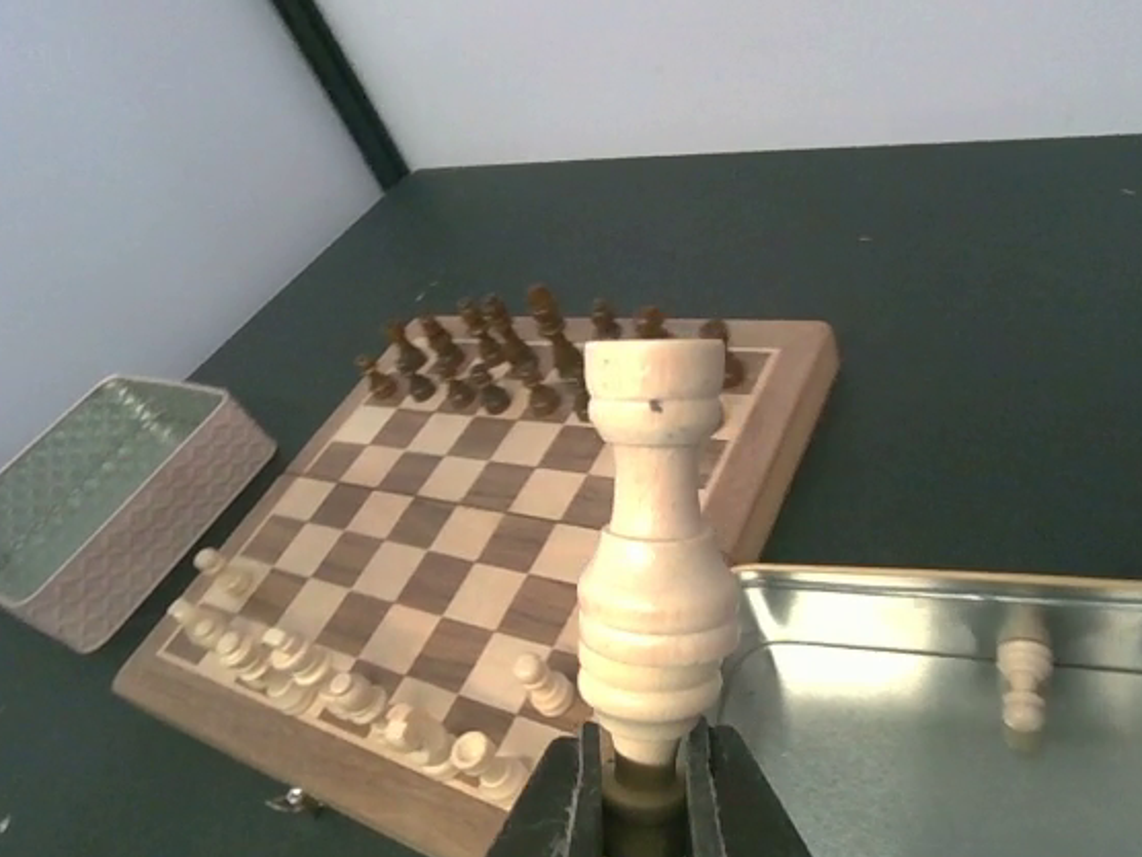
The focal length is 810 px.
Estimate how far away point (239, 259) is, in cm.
75.7
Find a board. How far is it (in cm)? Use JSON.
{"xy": [424, 539], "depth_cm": 38.7}
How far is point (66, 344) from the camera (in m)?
0.66
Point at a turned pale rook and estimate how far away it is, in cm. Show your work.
Position in the image: (656, 594)
Opposite edges: (596, 552), (721, 552)
Size in pixels = 721 - 596 = 125 px
Actual size ≈ 1.3 cm
Distance = focal length · actual size / size in pixels = 810 · 1.3 / 125 = 8.4 cm
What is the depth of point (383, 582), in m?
0.38
